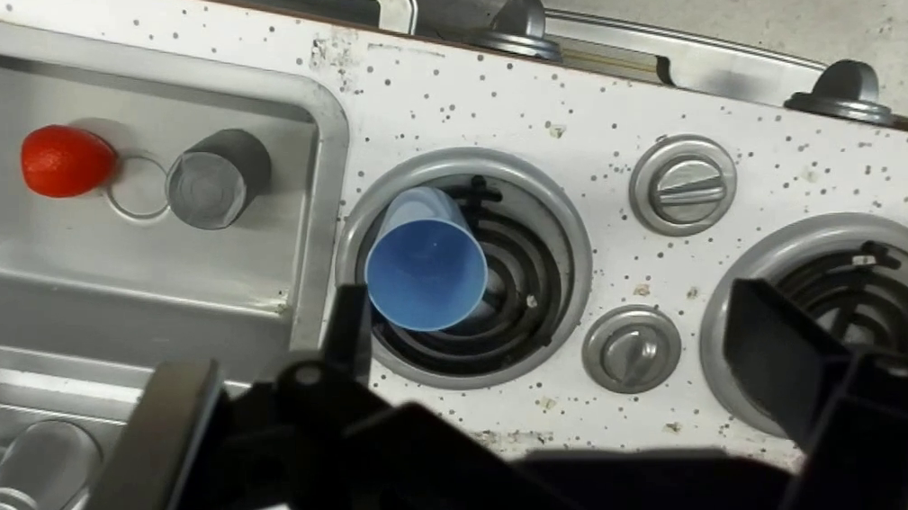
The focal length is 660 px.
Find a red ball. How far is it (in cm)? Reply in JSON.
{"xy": [67, 163], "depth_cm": 36.2}
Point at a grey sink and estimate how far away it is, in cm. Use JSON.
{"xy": [89, 254], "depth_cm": 41.3}
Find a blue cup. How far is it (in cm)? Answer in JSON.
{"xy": [427, 276], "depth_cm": 26.0}
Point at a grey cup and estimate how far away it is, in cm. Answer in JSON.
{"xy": [211, 185], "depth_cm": 33.7}
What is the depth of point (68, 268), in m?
0.415
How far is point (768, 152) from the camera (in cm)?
32.5
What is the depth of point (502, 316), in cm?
33.0
